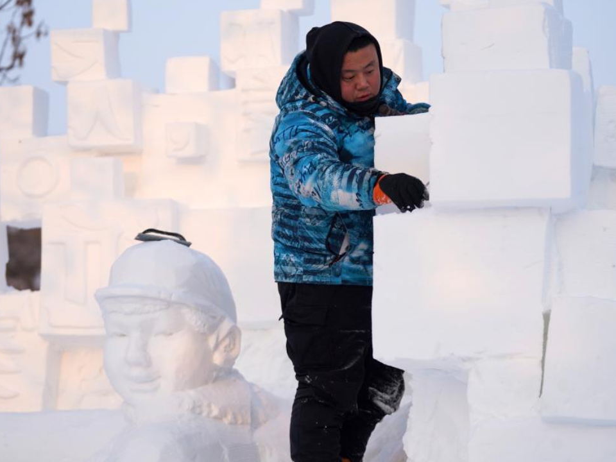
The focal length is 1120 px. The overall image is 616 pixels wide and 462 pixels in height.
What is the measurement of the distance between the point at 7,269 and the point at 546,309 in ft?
44.0

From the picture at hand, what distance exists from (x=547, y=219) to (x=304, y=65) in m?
0.95

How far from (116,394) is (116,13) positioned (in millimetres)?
2177

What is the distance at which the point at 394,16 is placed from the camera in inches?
236

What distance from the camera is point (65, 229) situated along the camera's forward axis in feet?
20.1

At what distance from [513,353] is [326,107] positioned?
943mm

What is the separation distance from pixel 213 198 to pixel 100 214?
2.11 ft

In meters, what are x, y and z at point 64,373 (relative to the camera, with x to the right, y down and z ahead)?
(-1.37, 0.80, 6.29)

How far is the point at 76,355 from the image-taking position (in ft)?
20.6

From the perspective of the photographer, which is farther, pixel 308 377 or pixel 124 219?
pixel 124 219

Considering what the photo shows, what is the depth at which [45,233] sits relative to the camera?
6.16 metres

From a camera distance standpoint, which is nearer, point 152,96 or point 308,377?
point 308,377

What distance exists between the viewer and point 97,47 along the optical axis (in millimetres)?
6394

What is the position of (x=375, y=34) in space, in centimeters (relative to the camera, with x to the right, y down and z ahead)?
(36, -106, 602)

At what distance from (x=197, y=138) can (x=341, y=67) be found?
294 cm

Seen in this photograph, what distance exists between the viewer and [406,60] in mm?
5957

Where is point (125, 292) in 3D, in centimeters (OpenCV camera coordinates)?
(-65, 22, 396)

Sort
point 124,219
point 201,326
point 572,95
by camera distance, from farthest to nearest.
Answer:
point 124,219 → point 201,326 → point 572,95

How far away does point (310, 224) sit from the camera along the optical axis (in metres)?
3.42

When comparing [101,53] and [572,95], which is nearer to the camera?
[572,95]

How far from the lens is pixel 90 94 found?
635 centimetres

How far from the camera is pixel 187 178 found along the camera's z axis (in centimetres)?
633

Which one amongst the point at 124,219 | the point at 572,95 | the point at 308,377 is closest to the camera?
the point at 572,95
